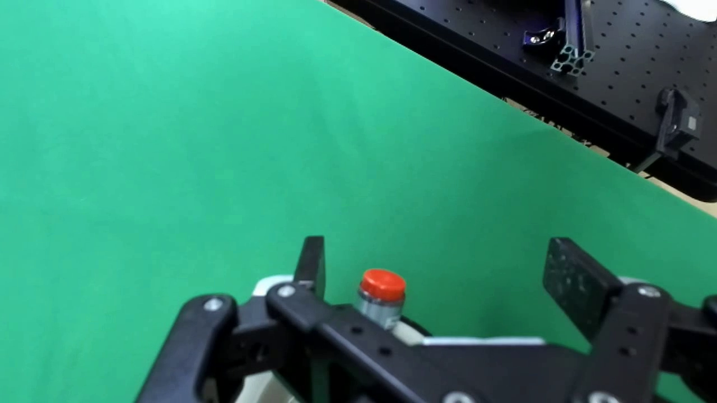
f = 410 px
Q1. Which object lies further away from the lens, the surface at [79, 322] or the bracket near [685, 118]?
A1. the bracket near [685, 118]

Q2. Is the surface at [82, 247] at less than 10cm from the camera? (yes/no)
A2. no

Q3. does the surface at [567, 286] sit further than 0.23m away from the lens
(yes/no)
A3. no

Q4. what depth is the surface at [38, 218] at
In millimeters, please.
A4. 261mm

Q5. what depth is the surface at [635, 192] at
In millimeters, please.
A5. 351mm

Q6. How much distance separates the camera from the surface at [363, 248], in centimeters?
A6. 28.3cm

